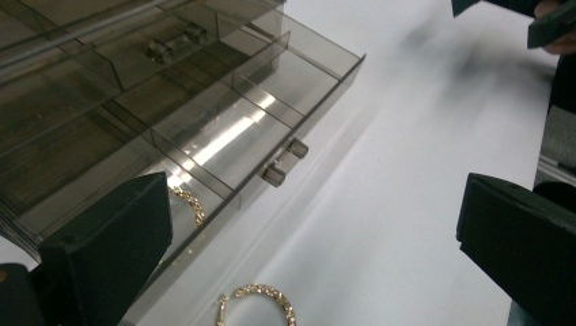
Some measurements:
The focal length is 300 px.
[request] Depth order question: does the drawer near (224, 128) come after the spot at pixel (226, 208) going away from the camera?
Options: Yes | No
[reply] Yes
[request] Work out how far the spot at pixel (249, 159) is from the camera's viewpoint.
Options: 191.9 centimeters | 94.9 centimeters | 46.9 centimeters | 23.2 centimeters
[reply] 23.2 centimeters
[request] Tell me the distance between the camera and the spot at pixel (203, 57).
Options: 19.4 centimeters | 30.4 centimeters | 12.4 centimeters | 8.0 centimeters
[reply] 19.4 centimeters
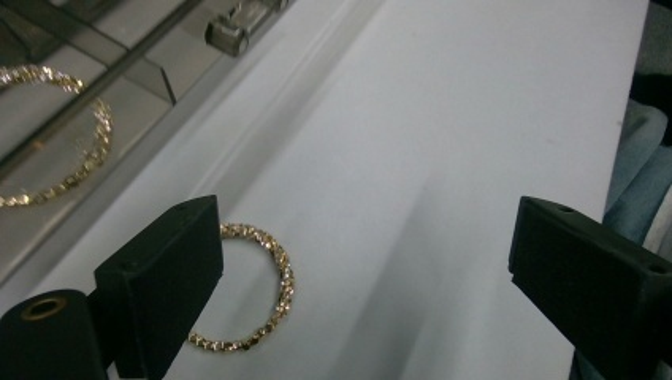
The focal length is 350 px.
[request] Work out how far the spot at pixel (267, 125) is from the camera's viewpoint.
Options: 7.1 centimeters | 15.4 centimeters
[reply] 15.4 centimeters
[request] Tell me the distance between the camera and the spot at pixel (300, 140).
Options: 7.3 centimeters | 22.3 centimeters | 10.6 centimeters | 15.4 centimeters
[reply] 15.4 centimeters
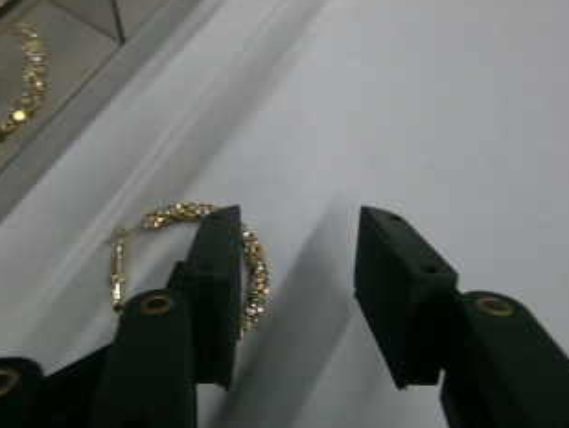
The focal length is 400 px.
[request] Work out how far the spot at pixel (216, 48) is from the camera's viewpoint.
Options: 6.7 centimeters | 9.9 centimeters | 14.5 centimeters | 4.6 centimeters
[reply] 14.5 centimeters
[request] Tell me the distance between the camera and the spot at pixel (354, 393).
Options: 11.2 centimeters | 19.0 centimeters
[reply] 11.2 centimeters
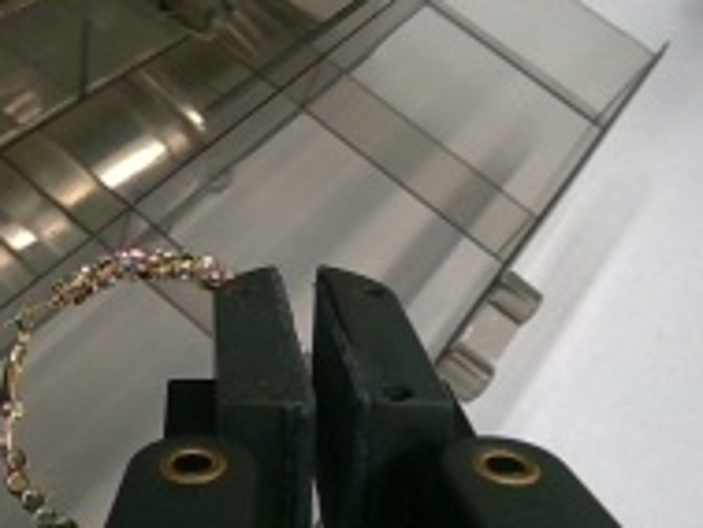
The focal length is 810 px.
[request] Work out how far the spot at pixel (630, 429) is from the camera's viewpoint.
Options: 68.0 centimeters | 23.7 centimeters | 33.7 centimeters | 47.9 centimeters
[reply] 23.7 centimeters
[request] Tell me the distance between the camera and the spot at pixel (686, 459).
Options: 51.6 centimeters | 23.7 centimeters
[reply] 23.7 centimeters
